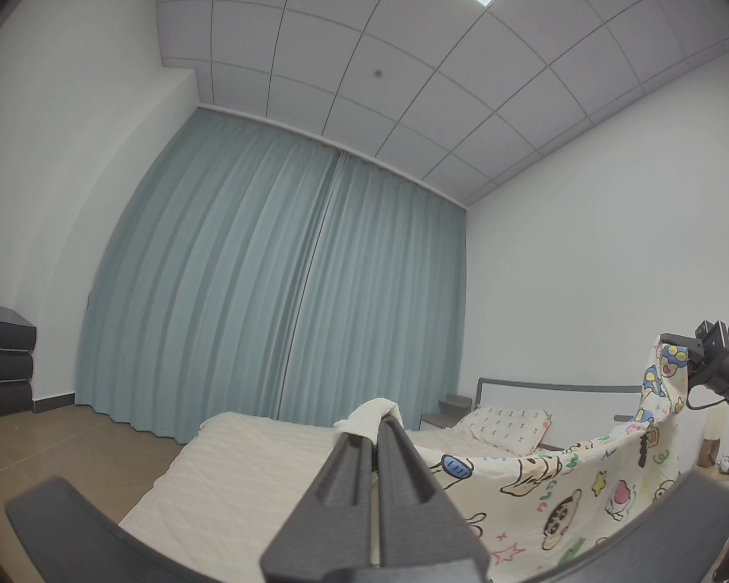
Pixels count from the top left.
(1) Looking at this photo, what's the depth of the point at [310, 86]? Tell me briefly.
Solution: Close to 1.56 metres.
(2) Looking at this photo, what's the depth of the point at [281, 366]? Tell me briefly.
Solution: Close to 1.58 metres.
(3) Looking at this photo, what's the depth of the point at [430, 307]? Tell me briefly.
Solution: Close to 2.20 metres.
